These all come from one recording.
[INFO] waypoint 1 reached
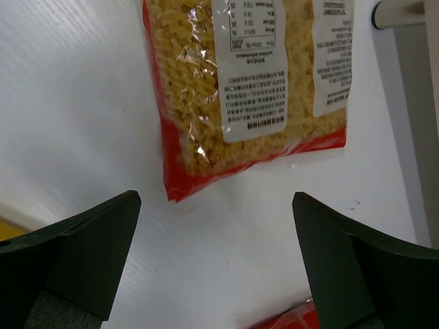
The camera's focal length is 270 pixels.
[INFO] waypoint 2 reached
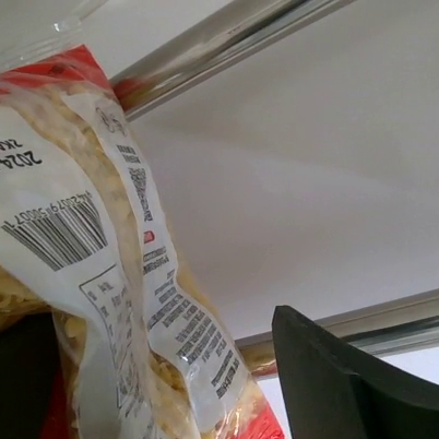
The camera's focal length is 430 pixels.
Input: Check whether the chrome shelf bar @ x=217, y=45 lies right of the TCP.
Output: yes
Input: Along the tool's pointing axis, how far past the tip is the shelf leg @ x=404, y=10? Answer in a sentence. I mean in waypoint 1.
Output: I'd say 0.161 metres.
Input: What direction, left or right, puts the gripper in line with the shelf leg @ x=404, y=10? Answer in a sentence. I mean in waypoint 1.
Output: For the shelf leg @ x=404, y=10, it's right.
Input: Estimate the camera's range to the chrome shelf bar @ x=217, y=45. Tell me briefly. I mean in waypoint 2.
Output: About 0.209 metres.
